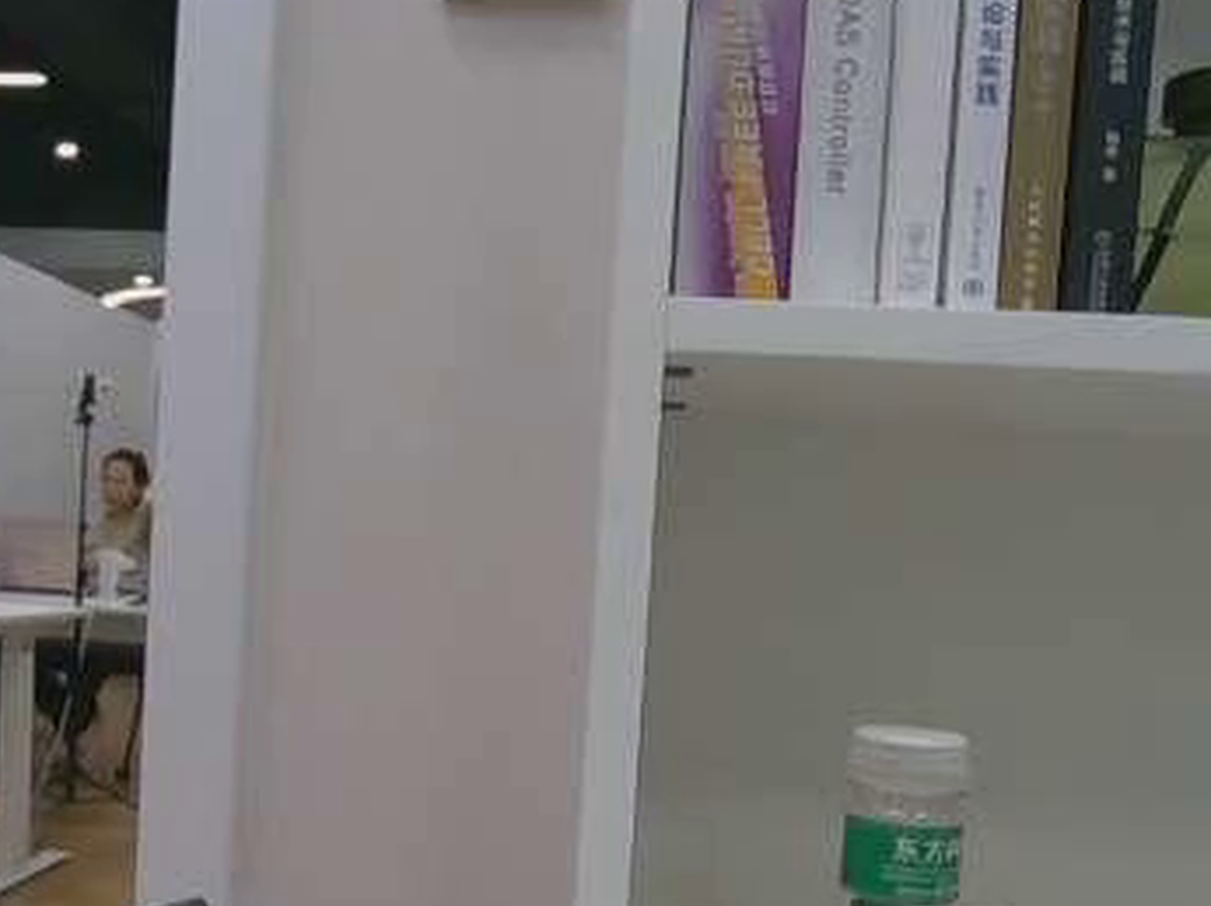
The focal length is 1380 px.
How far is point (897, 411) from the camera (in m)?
0.600
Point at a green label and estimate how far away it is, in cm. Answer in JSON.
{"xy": [894, 862], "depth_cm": 46.7}
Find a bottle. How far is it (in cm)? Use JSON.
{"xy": [901, 774], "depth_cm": 46.8}
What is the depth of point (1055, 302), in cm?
48.4
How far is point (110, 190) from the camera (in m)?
6.479
